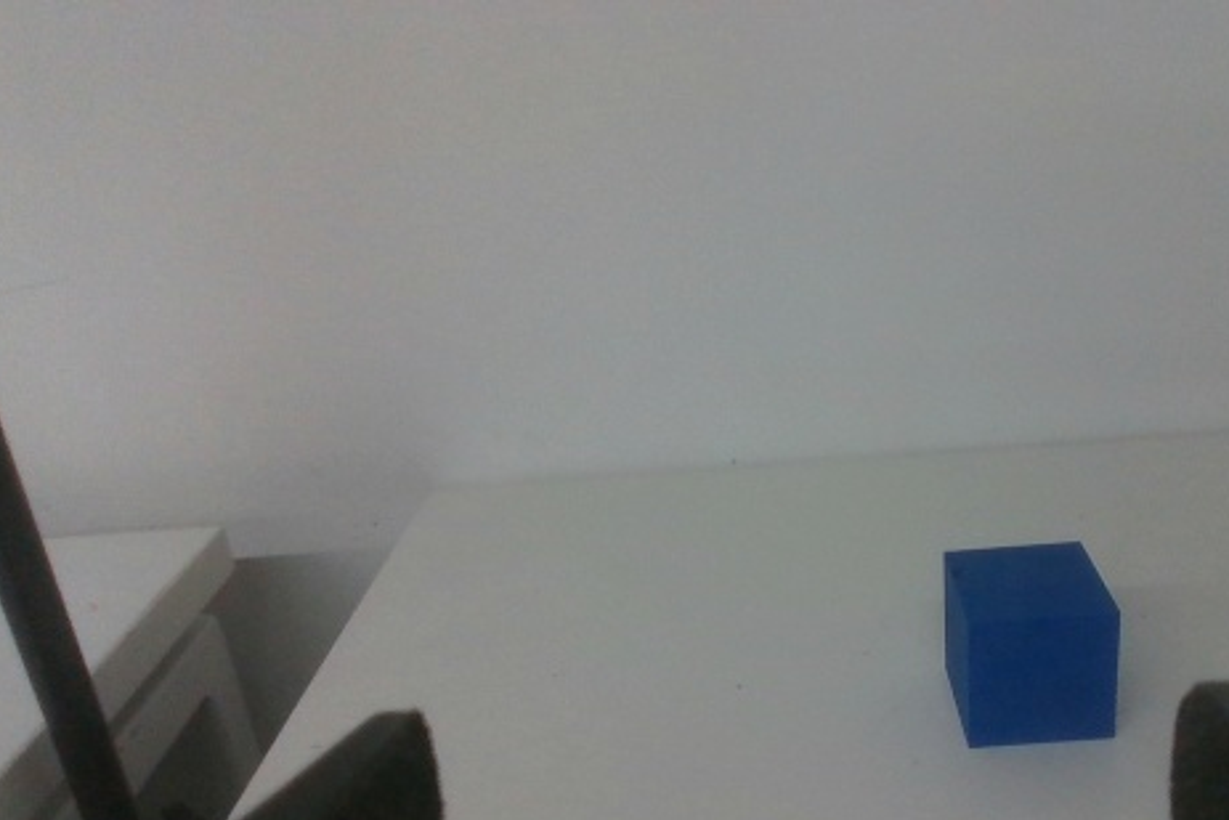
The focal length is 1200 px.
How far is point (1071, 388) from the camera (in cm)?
64.4
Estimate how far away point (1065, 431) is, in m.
0.654
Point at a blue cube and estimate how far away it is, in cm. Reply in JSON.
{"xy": [1033, 614], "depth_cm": 40.1}
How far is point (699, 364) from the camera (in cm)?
63.9
